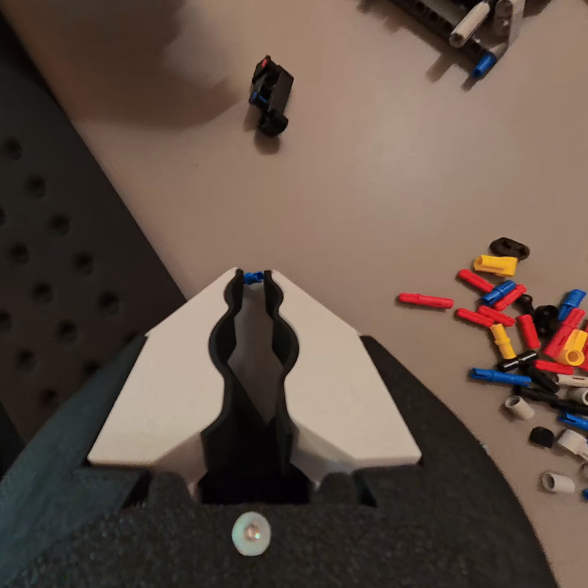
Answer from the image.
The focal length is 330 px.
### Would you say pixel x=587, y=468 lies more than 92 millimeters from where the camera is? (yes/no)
yes

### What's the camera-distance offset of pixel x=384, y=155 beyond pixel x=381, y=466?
105 millimeters

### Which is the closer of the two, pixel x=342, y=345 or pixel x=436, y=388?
pixel x=342, y=345

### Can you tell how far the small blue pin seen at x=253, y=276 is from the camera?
157 millimeters

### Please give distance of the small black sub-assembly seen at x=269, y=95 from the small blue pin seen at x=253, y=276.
86 millimeters

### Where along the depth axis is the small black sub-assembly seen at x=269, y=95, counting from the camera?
160 millimeters

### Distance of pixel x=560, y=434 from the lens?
162 millimeters

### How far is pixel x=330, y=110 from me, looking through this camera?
170 millimeters

